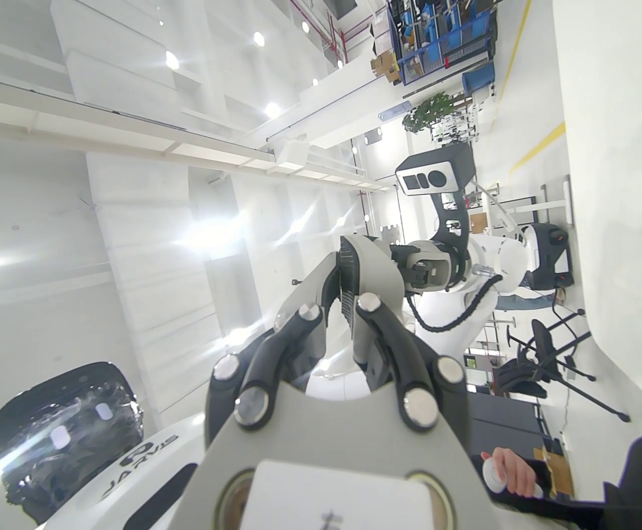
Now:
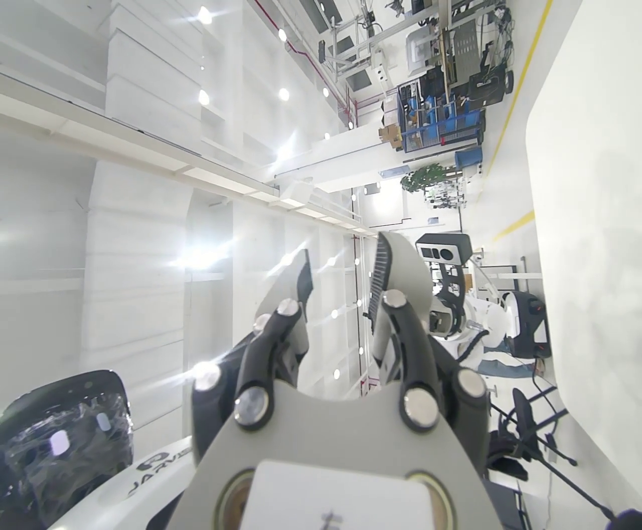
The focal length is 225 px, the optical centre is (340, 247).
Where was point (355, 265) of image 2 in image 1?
[365, 222]
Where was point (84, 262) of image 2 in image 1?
[106, 256]
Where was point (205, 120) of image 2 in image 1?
[180, 88]
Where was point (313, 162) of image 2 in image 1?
[304, 117]
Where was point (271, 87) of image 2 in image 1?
[243, 32]
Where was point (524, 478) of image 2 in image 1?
[543, 396]
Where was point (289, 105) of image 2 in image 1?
[267, 51]
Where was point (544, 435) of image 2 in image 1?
[564, 358]
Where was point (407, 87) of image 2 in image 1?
[398, 1]
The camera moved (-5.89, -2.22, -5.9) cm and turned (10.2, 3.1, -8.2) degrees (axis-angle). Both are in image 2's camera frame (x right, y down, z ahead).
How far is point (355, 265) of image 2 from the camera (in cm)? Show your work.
In image 1: (365, 222)
Lens distortion: small
With the camera's turn undone = (365, 222) rotated by (-10.2, -3.1, 8.2) degrees = (353, 265)
Parallax in x = 353 - 355 = -2 px, too small to triangulate
Depth by eye ≈ 794.3 cm
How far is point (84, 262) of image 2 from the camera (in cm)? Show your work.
In image 1: (106, 256)
Lens distortion: small
With the camera's turn undone = (106, 256) rotated by (-10.2, -3.1, 8.2) degrees = (75, 261)
Parallax in x = 75 - 84 = -9 px, too small to triangulate
Depth by eye ≈ 343.6 cm
